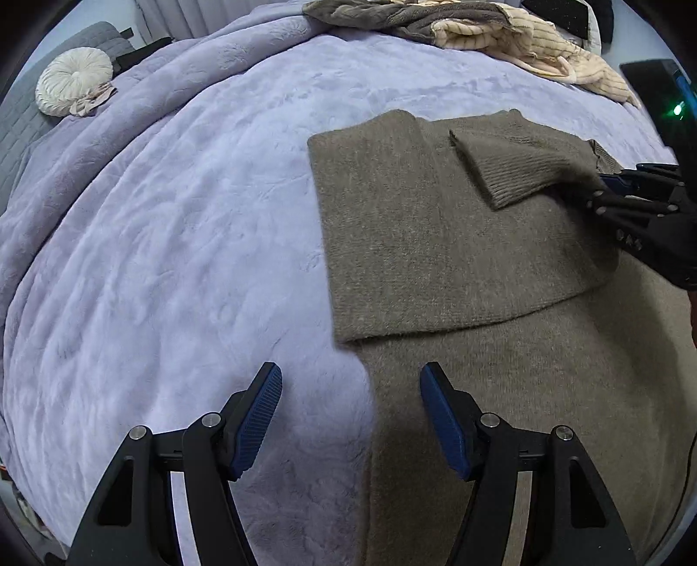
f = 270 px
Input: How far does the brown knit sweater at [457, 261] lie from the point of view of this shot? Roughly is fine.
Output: Looks like 0.14 metres.
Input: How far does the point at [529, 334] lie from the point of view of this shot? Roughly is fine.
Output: Looks like 0.12 metres.
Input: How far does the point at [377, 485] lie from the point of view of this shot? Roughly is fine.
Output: Looks like 0.10 metres.
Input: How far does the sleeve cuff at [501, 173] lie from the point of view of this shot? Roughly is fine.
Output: Looks like 0.15 metres.
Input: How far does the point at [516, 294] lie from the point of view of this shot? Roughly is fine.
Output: Looks like 0.13 metres.
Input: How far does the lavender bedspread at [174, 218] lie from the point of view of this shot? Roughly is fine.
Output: Looks like 0.17 metres.
